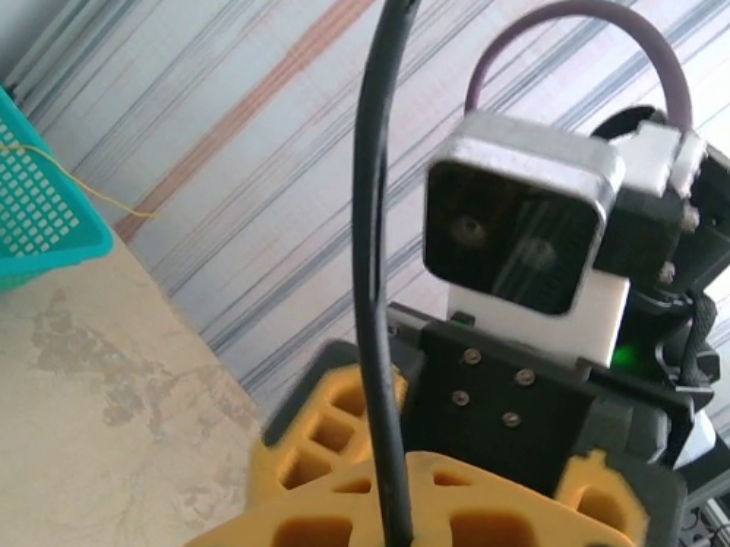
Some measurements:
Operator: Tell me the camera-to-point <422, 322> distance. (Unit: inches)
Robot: 6.9 inches
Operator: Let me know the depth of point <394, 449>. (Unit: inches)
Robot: 2.6 inches
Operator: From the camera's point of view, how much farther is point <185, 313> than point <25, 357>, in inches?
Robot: 12.4 inches
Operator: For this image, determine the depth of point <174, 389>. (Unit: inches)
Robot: 27.3 inches
